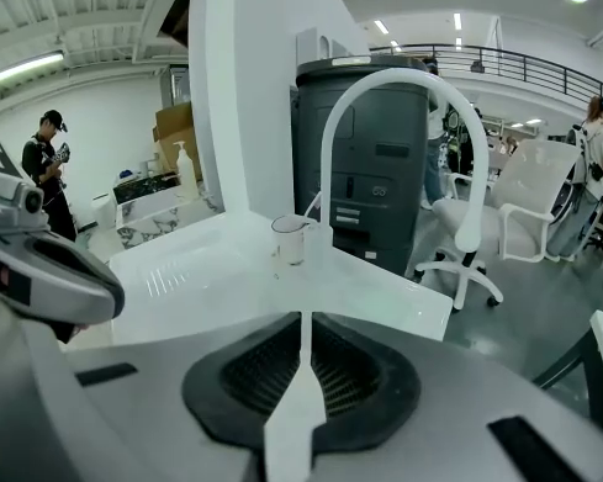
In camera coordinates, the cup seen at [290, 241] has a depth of 37.9 centimetres.
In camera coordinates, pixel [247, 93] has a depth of 47.0 centimetres.
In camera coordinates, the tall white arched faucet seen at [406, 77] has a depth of 12.7 centimetres.
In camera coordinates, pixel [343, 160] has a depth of 66.4 centimetres.
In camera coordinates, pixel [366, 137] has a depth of 58.4 centimetres.
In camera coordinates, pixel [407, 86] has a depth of 44.4 centimetres.
